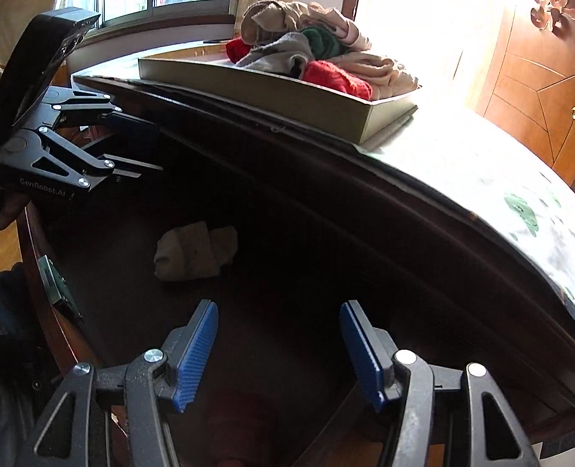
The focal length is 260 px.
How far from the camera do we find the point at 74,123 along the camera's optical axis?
142 mm

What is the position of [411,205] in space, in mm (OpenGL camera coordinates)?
(68, 15, -130)

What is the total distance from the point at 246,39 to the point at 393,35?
2664 millimetres

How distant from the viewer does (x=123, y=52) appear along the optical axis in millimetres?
1070

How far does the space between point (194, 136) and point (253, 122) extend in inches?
2.80

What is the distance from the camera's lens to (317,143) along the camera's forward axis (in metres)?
0.156

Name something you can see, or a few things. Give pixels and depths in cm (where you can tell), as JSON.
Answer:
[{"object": "dark open drawer", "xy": [295, 242]}, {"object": "tabletop", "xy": [485, 170], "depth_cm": 18.7}, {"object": "shallow tray", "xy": [317, 103], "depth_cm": 15.4}]

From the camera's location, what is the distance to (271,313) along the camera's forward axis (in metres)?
0.236

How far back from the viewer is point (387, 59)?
22.3cm

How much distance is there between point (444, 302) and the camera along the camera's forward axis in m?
0.144

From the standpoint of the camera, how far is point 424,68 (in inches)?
79.61

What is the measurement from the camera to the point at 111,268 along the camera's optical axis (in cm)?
23.7

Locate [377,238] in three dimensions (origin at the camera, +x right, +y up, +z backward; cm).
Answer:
(5.6, -0.3, -15.4)

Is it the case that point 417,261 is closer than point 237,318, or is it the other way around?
point 417,261

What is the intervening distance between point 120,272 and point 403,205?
10.71 inches

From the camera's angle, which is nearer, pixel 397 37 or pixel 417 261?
pixel 417 261

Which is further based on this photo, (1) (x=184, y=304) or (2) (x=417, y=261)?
(1) (x=184, y=304)

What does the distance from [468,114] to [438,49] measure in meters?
2.509
